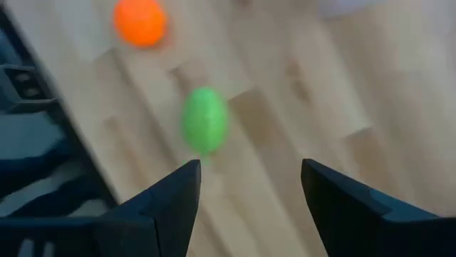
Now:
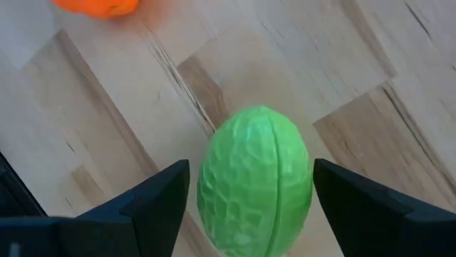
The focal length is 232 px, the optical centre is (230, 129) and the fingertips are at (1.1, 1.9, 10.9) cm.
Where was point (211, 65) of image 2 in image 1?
[188, 70]
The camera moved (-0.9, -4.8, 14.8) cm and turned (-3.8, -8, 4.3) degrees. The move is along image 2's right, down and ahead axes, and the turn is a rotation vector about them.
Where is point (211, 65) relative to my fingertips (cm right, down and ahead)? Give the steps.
In image 1: (188, 70)
Lens distortion: small
Without the rotation = (188, 70) rotated by (3.8, 8, -4.3) degrees = (215, 57)
Parallax in y = 57 - 65 = -8 px, too small to triangulate
Depth by eye ≈ 11.7 cm
Right of the camera = (x - centre x) × depth / focal length = (211 - 230) × 11.7 / 232 = -1.0 cm
Down from the camera = (y - centre y) × depth / focal length = (65 - 129) × 11.7 / 232 = -3.2 cm
From the fingertips = (right, down, depth) - fingertips = (-1.0, -3.2, 11.7) - (1.1, 1.9, 10.9) = (-2.1, -5.1, 0.8) cm
Between the fingers? no
